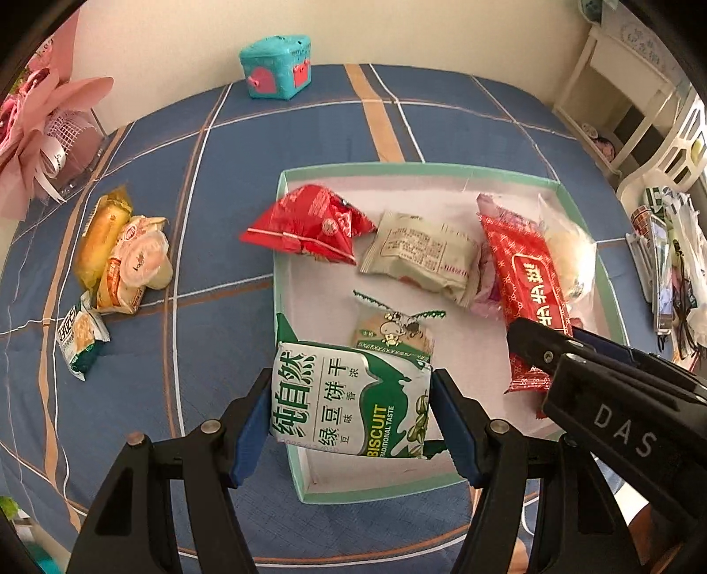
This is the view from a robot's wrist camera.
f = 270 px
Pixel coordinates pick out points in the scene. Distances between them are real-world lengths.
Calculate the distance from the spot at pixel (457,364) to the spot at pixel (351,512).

124mm

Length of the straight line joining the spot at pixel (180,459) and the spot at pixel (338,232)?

132mm

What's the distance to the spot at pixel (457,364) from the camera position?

175mm

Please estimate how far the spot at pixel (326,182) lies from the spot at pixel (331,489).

225mm

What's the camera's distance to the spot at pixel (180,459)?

60mm

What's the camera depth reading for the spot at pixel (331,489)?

139mm

